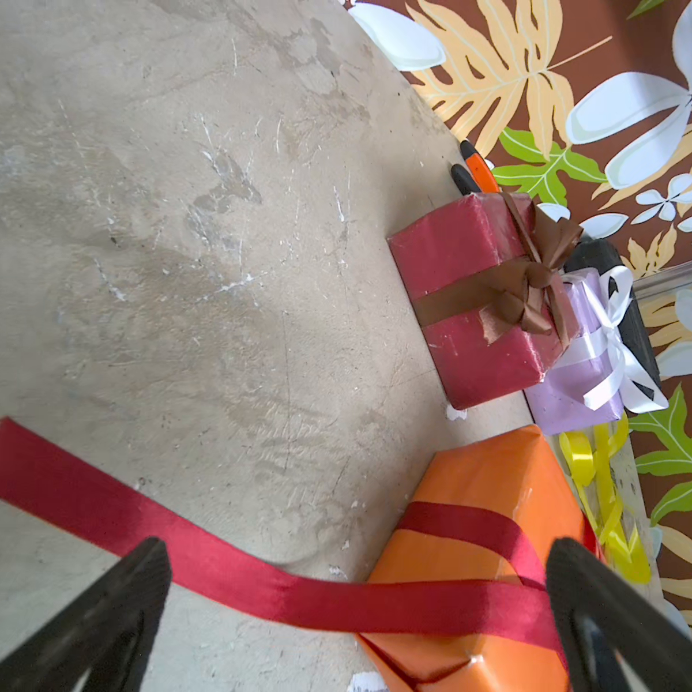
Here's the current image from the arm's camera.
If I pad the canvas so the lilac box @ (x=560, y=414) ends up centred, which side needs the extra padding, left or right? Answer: right
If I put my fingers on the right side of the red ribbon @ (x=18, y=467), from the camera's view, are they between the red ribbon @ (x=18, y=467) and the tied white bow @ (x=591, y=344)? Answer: yes
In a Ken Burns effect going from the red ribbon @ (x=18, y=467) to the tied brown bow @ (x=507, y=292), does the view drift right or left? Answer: right
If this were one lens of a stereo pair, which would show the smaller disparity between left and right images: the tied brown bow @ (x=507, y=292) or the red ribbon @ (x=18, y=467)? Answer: the tied brown bow
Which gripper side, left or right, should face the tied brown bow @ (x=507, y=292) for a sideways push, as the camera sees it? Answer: right
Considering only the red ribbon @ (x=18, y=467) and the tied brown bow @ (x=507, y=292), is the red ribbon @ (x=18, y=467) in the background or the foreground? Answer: the foreground
